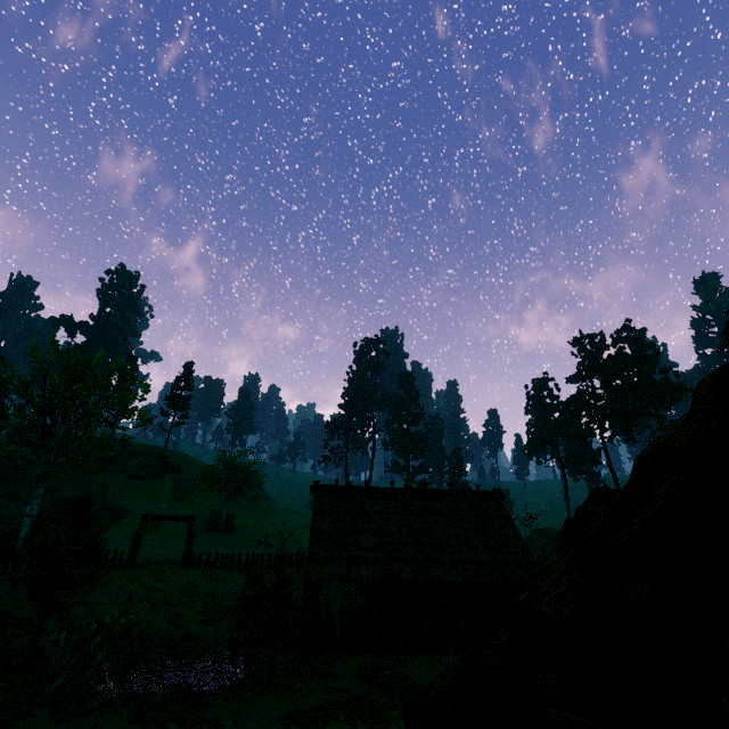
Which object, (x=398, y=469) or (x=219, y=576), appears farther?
(x=398, y=469)

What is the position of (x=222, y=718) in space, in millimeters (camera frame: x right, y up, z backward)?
(-4043, -10082, -10391)

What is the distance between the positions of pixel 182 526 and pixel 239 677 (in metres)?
34.6

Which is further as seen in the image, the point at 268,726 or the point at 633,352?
the point at 633,352

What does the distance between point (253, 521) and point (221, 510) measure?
338 inches

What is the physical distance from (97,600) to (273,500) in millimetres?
50687

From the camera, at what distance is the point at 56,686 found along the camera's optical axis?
1194 centimetres

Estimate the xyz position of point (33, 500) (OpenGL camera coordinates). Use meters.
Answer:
(-22.57, -9.28, -24.86)

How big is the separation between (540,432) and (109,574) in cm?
6770

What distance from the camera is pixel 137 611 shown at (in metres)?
21.4

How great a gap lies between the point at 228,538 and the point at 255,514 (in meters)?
15.3

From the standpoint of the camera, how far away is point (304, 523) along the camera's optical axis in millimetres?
61844

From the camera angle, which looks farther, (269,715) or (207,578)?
(207,578)

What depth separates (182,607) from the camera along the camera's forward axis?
22719mm

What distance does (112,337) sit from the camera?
79062 millimetres

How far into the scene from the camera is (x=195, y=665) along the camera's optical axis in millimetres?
16641

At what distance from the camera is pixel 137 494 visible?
51.6 metres

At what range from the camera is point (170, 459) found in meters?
57.3

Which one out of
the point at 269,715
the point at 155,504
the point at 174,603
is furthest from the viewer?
the point at 155,504

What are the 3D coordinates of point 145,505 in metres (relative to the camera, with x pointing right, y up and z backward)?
(-30.06, -19.28, -49.97)

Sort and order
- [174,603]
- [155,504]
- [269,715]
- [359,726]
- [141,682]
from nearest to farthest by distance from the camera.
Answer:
[359,726] → [269,715] → [141,682] → [174,603] → [155,504]

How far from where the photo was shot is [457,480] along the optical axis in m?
74.6

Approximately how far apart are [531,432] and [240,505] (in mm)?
52692
